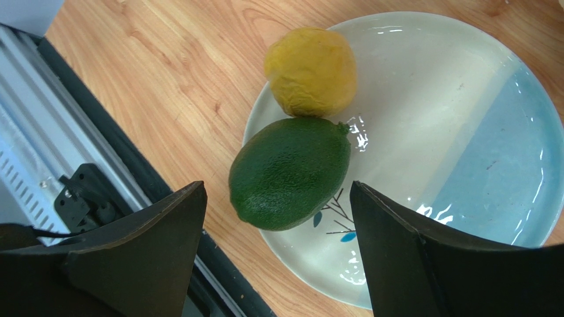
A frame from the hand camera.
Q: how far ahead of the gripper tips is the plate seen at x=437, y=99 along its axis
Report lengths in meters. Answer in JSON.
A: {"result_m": 0.071}
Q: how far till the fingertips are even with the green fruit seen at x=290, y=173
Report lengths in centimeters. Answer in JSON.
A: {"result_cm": 1.3}
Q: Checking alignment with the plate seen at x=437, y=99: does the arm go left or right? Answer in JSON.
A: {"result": "right"}
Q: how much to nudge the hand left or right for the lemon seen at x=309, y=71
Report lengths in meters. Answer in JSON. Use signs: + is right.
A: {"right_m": 0.018}
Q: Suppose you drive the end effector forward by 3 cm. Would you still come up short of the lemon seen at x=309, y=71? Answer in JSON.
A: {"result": true}
